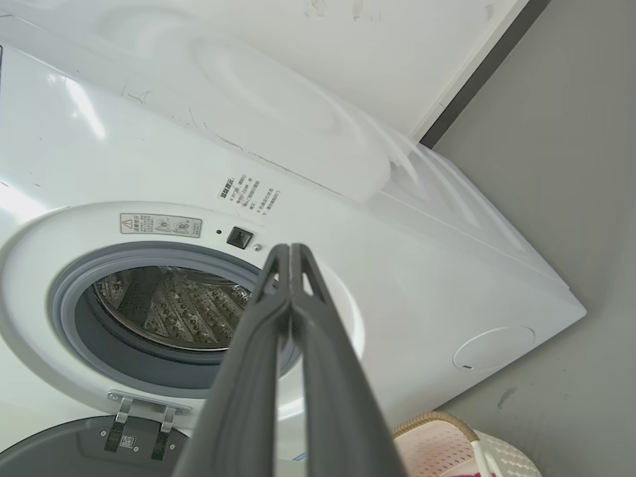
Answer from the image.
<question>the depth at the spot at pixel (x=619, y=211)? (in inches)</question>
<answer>Somewhere near 19.3 in.</answer>
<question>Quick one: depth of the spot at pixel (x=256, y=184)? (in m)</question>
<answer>0.278 m or so.</answer>
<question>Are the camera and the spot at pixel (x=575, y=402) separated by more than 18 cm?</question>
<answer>Yes</answer>
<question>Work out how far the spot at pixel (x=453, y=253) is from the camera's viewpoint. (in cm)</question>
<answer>Close to 35.5 cm.</answer>
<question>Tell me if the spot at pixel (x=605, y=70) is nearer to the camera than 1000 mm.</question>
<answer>Yes</answer>
